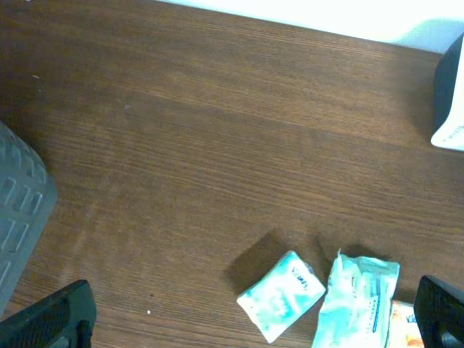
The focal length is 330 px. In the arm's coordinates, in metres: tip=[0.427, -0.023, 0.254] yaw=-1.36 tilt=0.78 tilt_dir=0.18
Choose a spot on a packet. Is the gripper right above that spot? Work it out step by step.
Packet: at (278, 300)
Where the gripper would land: (249, 292)
Gap right in the picture: about 0.027 m
Gap up in the picture: about -0.007 m
Picture right, in the arm's axes = (cos(yaw), sin(yaw)) = (cos(-1.36), sin(-1.36)) = (0.209, -0.978)
Picture up, in the arm's axes = (-sin(yaw), cos(yaw)) = (0.978, 0.209)
Move = gap right * picture right + gap up * picture up = 0.027 * (0.209, -0.978) + (-0.007) * (0.978, 0.209) = (-0.001, -0.028) m
Target = tip + move = (0.427, -0.023) + (-0.001, -0.028) = (0.426, -0.051) m
Distance to move = sqrt((-0.001)^2 + (-0.028)^2) = 0.028 m
Lined up (within 0.02 m)? 0.028 >= 0.02, so no
